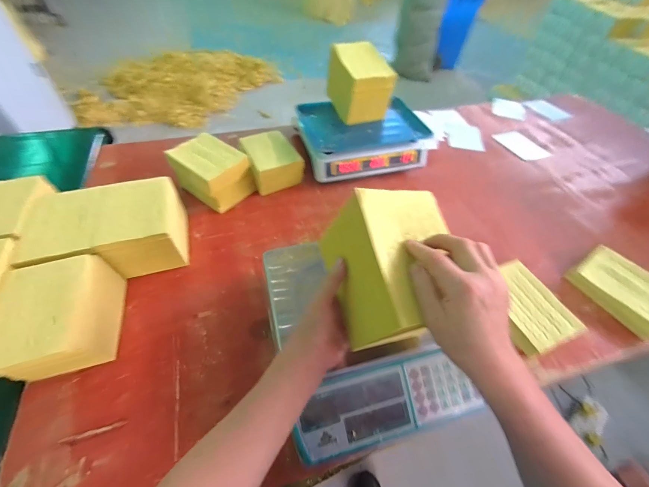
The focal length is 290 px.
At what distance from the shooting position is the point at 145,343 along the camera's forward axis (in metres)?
0.508

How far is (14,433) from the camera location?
41.4cm

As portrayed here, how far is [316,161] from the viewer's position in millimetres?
733

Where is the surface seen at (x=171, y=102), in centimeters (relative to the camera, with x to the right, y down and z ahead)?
(-125.9, -116.8, 238.4)

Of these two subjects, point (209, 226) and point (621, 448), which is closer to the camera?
point (209, 226)

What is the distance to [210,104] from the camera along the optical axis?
2.522 metres

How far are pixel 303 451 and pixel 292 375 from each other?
13.9 centimetres

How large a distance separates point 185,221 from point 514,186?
2.757 feet

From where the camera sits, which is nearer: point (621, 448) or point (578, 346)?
point (578, 346)

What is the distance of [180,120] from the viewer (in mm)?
2468

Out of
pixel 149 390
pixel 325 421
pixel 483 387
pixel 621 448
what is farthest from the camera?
pixel 621 448

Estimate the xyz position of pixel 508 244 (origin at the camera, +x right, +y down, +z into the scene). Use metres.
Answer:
(0.432, 0.003, 0.674)

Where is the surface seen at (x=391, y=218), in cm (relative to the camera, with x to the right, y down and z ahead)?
(7.9, -2.9, 33.9)

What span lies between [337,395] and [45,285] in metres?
0.457

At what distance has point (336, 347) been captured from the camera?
35.9 centimetres

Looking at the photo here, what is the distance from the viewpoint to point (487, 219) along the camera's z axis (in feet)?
2.278

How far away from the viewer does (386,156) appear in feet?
2.493

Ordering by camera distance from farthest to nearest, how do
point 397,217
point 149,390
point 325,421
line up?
point 149,390 > point 325,421 > point 397,217

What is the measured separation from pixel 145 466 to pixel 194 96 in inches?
107.96

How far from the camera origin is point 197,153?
678 millimetres

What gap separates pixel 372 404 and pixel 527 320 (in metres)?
0.331

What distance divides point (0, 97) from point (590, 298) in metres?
2.726

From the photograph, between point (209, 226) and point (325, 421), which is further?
point (209, 226)
